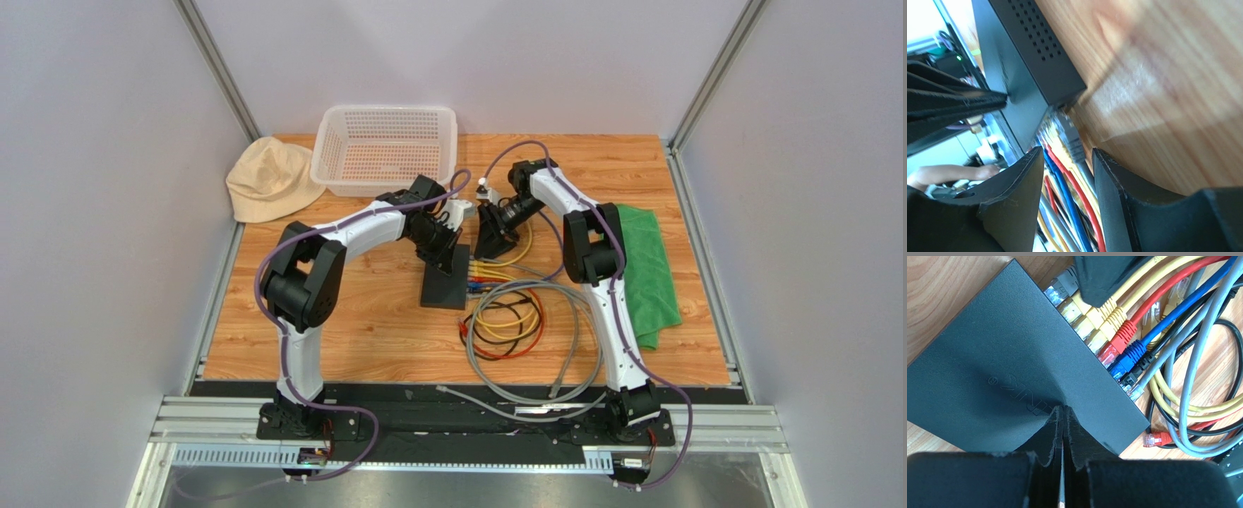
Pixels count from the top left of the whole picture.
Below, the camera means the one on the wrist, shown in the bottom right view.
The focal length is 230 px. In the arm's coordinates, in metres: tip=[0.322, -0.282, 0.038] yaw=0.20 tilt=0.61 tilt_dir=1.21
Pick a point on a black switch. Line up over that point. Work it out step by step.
Black switch: at (994, 361)
Going straight down, the gripper lands at: (1050, 396)
Error right in the image ~ -0.039 m
Error up in the image ~ 0.039 m
Image right, in the arm's axes = (cos(yaw), sin(yaw)) = (cos(0.20), sin(0.20)) = (0.980, 0.199)
Image up, in the arm's axes = (-sin(yaw), cos(yaw)) = (-0.199, 0.980)
Move = error right * image right + error up * image up = -0.039 * (0.980, 0.199) + 0.039 * (-0.199, 0.980) = (-0.046, 0.030) m
Goal = tip + move = (0.322, -0.282) + (-0.046, 0.030) = (0.276, -0.252) m
Length of the move = sqrt((-0.046)**2 + 0.030**2) = 0.055 m
Lined up already (within 0.02 m)? 0.055 >= 0.02, so no
